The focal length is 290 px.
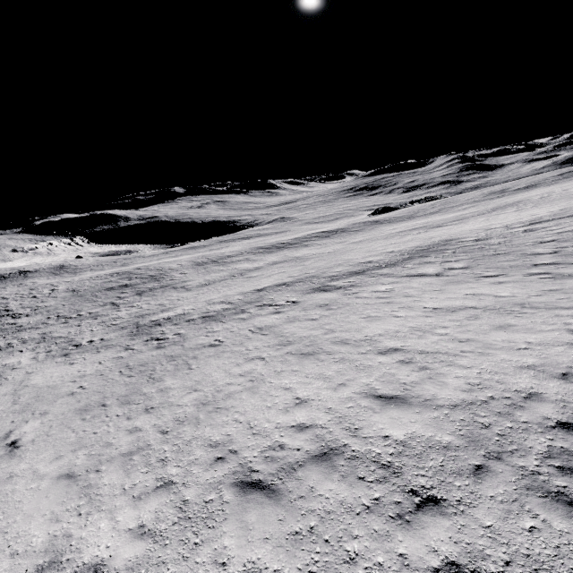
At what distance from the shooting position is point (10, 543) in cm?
639

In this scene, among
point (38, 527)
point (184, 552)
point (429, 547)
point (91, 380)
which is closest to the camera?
point (429, 547)

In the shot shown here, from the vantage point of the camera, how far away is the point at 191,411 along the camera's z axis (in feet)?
31.9

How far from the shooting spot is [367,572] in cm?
439

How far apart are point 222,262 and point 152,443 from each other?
39.4 m

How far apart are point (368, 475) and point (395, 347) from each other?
546 centimetres

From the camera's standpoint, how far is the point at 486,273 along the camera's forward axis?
15898 millimetres

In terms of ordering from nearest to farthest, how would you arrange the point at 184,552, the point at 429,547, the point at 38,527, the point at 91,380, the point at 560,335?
the point at 429,547 → the point at 184,552 → the point at 38,527 → the point at 560,335 → the point at 91,380

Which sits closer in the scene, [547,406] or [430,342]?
[547,406]

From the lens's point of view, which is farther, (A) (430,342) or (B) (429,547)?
(A) (430,342)

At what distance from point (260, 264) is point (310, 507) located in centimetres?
3558

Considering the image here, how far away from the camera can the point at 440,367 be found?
8.88 metres

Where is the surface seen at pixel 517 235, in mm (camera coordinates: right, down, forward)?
(17628, -3936, 21906)

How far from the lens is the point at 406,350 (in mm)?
10227

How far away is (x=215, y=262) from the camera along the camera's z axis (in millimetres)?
47375

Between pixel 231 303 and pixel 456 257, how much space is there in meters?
16.9

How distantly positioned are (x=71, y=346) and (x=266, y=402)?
66.9 feet

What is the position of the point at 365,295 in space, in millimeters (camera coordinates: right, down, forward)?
(4697, 504, 16984)

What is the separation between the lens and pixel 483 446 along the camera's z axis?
6023mm

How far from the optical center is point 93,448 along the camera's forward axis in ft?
30.0

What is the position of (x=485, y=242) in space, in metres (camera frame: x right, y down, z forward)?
(15.44, -3.43, 22.20)

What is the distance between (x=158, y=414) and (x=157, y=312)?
59.4 feet

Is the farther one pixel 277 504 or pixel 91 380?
pixel 91 380
